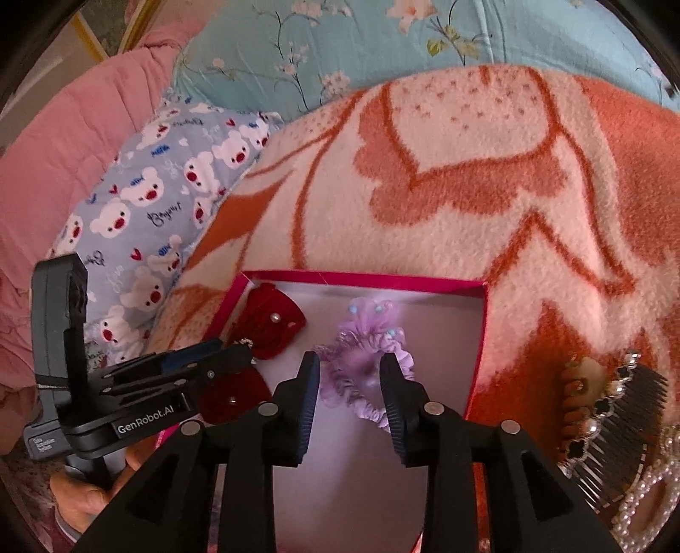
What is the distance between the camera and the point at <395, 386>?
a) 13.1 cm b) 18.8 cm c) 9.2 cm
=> c
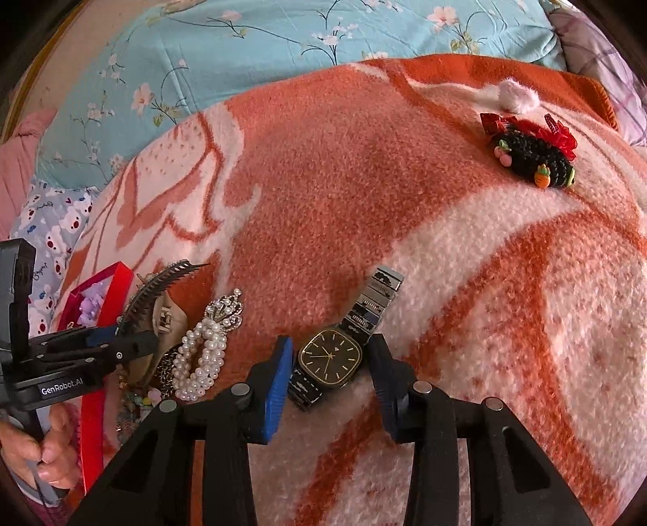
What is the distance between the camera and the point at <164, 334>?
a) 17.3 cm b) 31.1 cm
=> a
